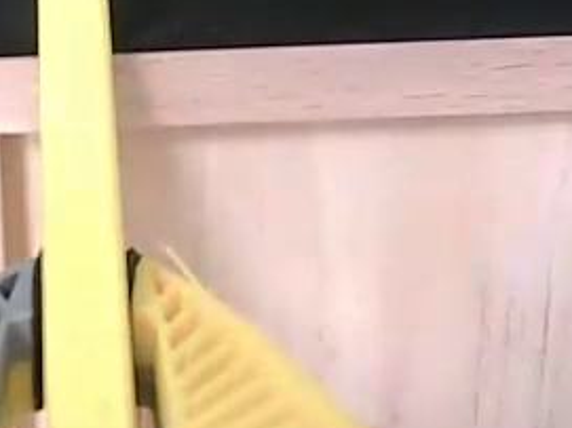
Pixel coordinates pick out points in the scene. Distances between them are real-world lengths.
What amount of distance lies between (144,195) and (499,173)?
5.1cm

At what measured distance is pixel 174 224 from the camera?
0.138 meters

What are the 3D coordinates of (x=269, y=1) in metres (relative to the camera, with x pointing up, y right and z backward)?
(0.030, -0.002, -0.135)

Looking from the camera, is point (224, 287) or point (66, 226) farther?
point (224, 287)

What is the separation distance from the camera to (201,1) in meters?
0.133

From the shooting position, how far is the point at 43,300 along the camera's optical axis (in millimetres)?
115

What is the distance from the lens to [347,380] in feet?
0.487

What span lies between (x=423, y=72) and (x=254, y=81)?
0.023m

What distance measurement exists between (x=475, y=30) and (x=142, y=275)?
59mm

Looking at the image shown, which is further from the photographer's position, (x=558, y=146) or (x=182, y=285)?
(x=558, y=146)

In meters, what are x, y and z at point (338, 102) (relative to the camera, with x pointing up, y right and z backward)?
(0.016, 0.007, -0.137)

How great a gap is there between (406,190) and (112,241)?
0.049 meters

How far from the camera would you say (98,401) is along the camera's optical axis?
10.8 cm

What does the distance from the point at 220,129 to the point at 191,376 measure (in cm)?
4.2

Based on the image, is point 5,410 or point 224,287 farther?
point 224,287

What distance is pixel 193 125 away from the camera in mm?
135

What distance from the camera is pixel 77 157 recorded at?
113 mm

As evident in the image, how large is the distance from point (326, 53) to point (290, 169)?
0.057ft

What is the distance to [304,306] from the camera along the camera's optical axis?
145 millimetres

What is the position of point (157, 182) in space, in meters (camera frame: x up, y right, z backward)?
(0.004, -0.018, -0.136)

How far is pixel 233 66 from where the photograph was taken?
0.133 m
